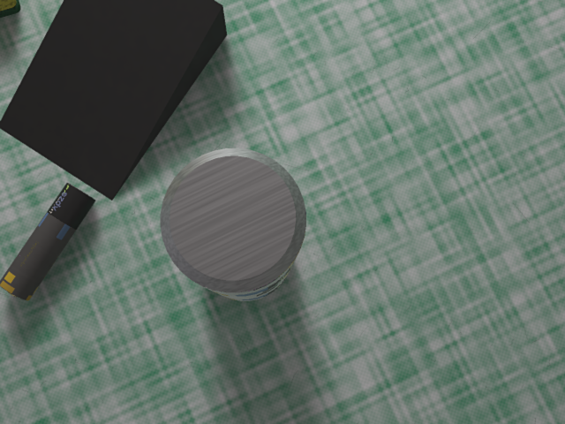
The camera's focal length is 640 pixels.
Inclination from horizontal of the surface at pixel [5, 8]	88 deg
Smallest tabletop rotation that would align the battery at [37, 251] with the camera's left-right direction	59 deg
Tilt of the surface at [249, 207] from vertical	90 deg
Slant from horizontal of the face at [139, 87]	17 deg
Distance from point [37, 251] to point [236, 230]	6.3 in
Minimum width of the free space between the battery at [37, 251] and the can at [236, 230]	2.4 in
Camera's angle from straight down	9 deg
